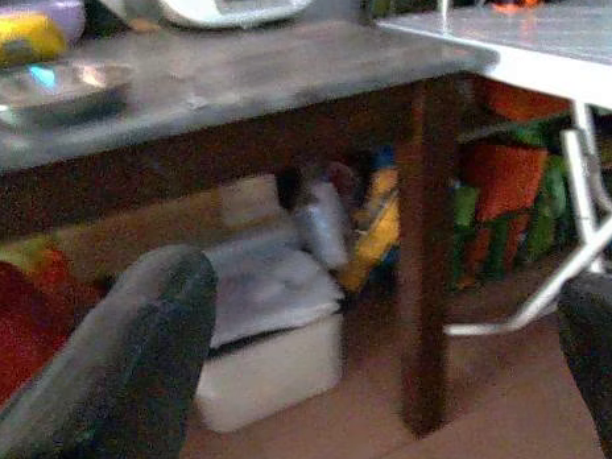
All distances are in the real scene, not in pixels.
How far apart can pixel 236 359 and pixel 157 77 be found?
53.8 centimetres

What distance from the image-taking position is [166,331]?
77mm

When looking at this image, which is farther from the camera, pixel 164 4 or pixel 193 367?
pixel 164 4

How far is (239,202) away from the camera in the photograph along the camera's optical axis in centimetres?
116.8

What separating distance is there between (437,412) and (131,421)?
1012 mm

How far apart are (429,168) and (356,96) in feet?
0.534

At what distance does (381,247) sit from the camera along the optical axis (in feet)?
3.534

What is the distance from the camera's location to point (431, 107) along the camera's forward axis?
658mm

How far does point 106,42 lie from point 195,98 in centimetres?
43.9

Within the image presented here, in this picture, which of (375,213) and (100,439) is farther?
(375,213)

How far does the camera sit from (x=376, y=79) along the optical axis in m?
0.592

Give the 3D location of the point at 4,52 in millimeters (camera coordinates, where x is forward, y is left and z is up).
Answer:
(746, 397, 234)

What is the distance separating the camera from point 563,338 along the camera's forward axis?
0.097 meters

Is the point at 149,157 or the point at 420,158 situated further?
the point at 420,158

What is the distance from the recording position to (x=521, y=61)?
63.5 centimetres

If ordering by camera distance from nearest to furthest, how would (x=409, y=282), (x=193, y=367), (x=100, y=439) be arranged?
(x=100, y=439) < (x=193, y=367) < (x=409, y=282)

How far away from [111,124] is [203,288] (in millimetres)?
469

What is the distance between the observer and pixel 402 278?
847mm

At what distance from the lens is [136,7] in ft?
3.481

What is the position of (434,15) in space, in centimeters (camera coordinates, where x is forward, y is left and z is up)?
(92.2, -22.5, 37.4)

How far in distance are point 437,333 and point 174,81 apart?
56.0 centimetres

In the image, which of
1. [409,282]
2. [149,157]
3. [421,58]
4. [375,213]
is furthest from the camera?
[375,213]

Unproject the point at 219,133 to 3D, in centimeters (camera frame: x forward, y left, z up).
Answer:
(56.2, 8.8, 9.8)
